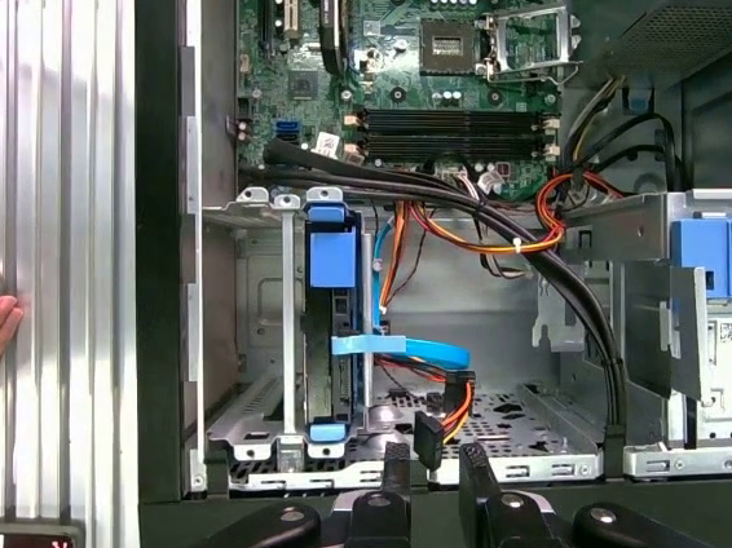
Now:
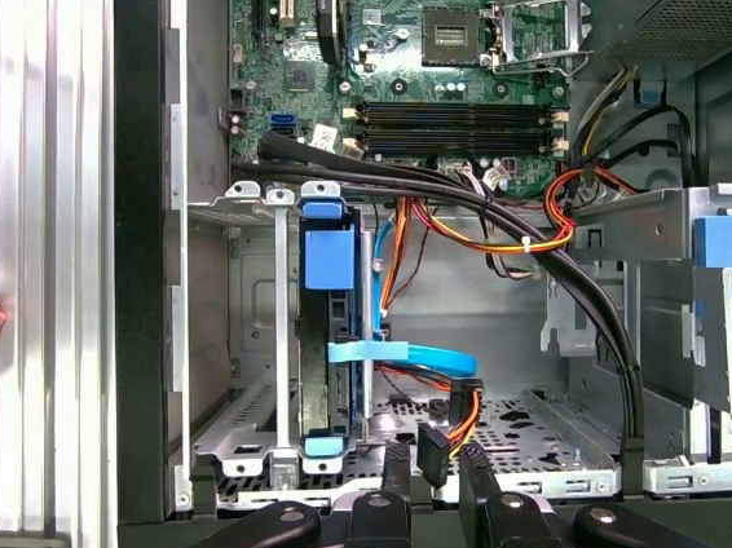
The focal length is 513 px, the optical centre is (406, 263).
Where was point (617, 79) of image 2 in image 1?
[606, 87]
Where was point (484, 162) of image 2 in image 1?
[479, 166]
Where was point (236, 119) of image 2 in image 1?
[242, 126]
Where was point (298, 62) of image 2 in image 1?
[301, 72]
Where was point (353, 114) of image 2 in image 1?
[354, 121]
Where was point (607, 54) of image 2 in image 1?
[595, 64]
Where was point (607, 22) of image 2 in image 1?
[595, 34]
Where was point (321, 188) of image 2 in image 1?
[325, 193]
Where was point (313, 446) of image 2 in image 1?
[318, 432]
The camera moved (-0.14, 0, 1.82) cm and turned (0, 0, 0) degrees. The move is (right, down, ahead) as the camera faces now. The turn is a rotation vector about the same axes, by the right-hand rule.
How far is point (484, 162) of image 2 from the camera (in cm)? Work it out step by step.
In image 1: (479, 166)
Lens distortion: small
Corrected for the turn = (479, 166) rotated by (0, 0, 0) degrees = (479, 166)
Shift in x = 479 - 484 = -5 px, too small to triangulate
Estimated depth ≈ 36.7 cm
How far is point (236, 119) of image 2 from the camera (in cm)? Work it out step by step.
In image 1: (242, 126)
Lens distortion: small
Corrected for the turn = (242, 126) rotated by (0, 0, 0) degrees = (242, 126)
Shift in y = 126 - 119 = 7 px, too small to triangulate
Estimated depth ≈ 35.3 cm
